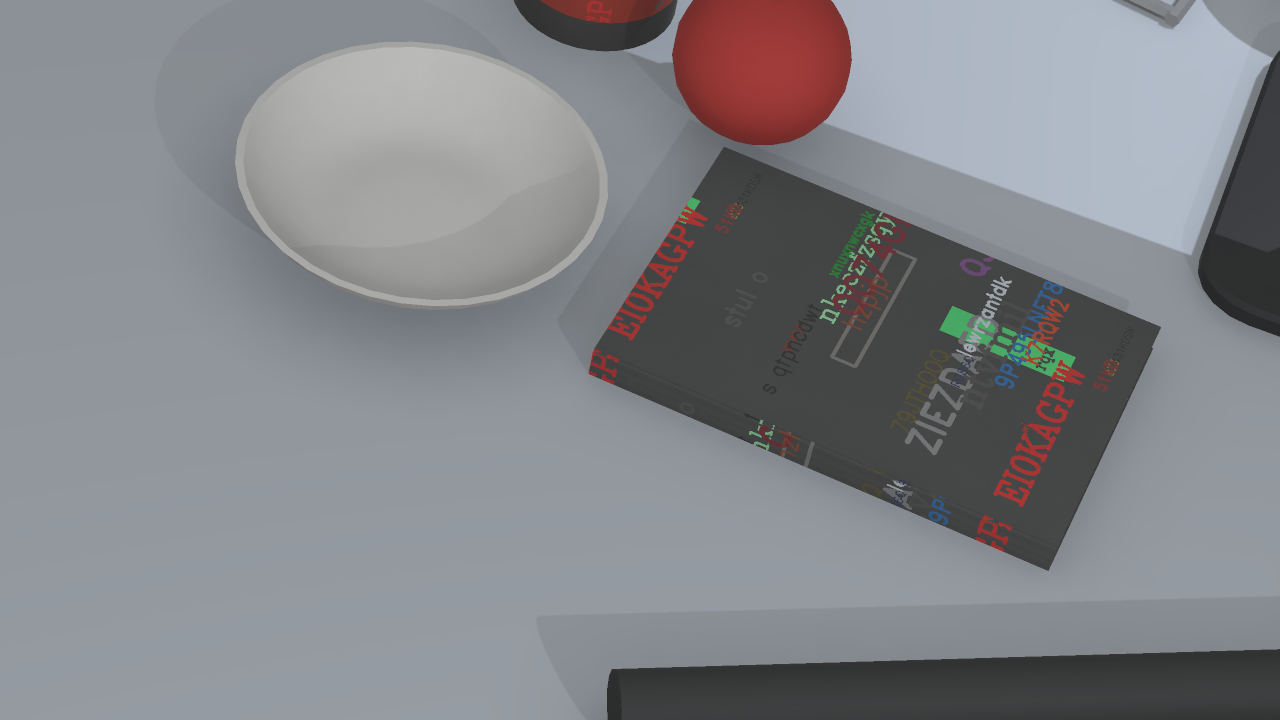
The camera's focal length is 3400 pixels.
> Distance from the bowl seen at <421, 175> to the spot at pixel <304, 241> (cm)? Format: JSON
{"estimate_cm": 6}
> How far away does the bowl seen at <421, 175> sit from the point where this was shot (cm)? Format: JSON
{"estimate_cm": 127}
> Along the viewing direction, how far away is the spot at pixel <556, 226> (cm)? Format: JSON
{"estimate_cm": 125}
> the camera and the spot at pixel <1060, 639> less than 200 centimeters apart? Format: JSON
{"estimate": true}
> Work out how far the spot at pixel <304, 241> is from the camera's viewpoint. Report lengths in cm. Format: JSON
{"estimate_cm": 123}
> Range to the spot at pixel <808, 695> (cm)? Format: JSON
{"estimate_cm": 111}
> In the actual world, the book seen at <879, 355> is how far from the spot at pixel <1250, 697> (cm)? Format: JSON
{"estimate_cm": 19}
